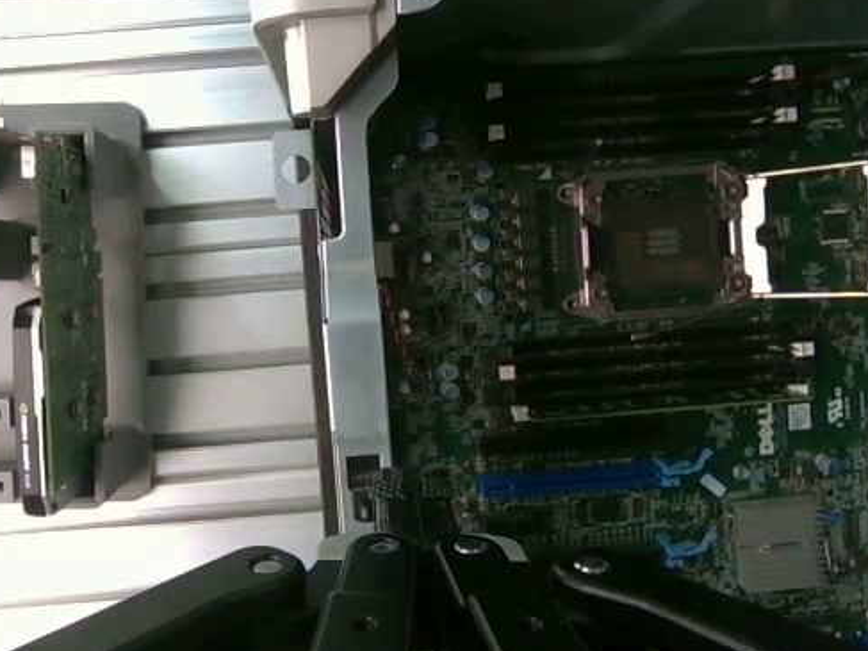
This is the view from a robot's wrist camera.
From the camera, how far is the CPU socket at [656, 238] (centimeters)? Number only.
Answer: 35
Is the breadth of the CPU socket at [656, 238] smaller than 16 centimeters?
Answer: Yes
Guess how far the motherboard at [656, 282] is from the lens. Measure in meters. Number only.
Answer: 0.35
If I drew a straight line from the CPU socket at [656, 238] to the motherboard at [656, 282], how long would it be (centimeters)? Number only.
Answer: 2
